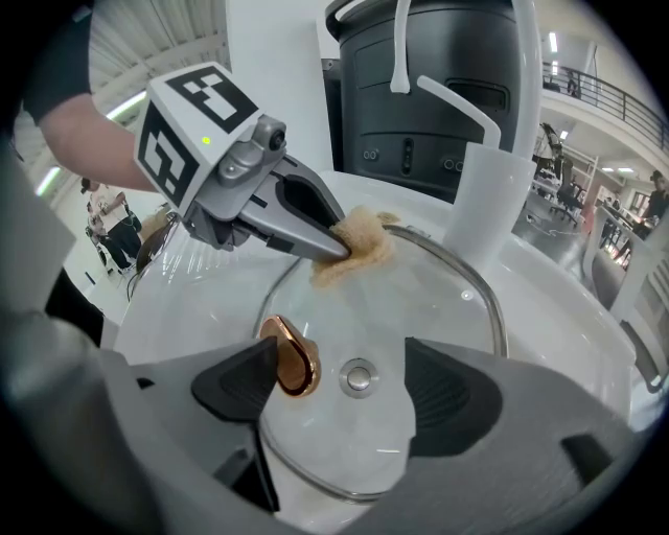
Can you tell me which is farther away, the point at <293, 349> or the point at <291, 143>?
Answer:
point at <291, 143>
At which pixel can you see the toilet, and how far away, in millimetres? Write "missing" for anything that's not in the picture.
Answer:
missing
Check whether the camera can see a copper knob. Return a boolean.
Answer:
true
